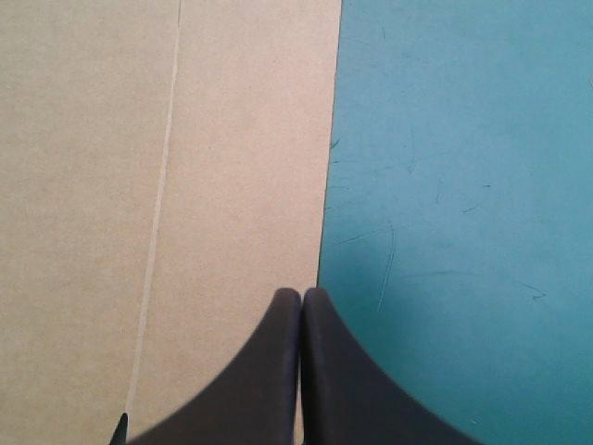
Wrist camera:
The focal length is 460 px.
Give me the depth of point <43, 159>. Report lengths in centimetres. Round it. Number only. 29
Give me the depth of point <258, 357>. Report lengths in centimetres. Round it. Number only. 8
Give me the depth of point <46, 135>. Report lengths in centimetres. Round it. Number only. 29
Give me the depth of point <233, 389>. Report lengths in centimetres. Round it. Number only. 7
Give me the depth of point <199, 291>. Report lengths in centimetres. Round it. Number only. 27
